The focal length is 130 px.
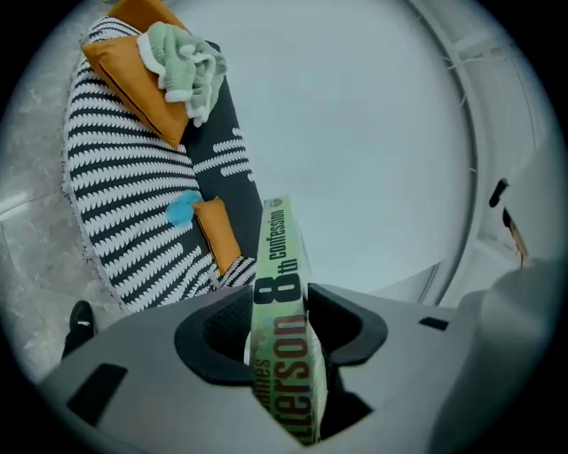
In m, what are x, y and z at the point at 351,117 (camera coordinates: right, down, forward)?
(0.419, -0.632, 0.625)

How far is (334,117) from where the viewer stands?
0.634 metres

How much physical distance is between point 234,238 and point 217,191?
0.280 meters

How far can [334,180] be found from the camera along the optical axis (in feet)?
2.471

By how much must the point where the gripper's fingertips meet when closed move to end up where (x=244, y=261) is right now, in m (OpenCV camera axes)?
(-0.237, 0.182, 0.679)

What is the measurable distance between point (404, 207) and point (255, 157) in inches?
42.82

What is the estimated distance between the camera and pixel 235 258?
736 millimetres

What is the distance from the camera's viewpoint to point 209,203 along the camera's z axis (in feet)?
2.016

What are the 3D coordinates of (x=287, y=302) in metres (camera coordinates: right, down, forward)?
(0.004, 0.055, 0.083)

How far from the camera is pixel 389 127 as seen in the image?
619 mm

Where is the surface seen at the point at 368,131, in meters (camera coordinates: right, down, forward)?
(0.535, -0.562, 0.645)

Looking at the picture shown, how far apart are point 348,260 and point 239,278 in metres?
0.775

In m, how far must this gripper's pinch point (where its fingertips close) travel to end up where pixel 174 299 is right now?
0.504

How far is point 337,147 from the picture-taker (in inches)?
27.21

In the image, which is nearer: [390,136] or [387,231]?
[390,136]

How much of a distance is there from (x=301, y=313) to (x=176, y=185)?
66.3 centimetres

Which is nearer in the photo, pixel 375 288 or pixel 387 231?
pixel 387 231

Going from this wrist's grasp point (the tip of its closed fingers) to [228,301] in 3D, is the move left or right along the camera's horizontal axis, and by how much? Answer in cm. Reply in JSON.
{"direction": "left", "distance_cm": 3.8}

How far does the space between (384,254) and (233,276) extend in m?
1.112

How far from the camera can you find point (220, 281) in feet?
2.015

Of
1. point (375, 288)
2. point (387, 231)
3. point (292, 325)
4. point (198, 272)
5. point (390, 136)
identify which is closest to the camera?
point (292, 325)

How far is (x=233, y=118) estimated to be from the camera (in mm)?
625

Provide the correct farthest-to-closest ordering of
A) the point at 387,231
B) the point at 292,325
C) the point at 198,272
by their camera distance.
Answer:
the point at 387,231
the point at 198,272
the point at 292,325

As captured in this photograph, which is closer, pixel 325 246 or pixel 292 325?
pixel 292 325

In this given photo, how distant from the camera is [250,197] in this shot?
74.1cm

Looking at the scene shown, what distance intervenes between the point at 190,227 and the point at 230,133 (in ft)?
1.755

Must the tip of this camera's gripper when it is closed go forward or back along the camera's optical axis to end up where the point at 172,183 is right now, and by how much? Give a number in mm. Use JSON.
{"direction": "forward", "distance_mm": 357}
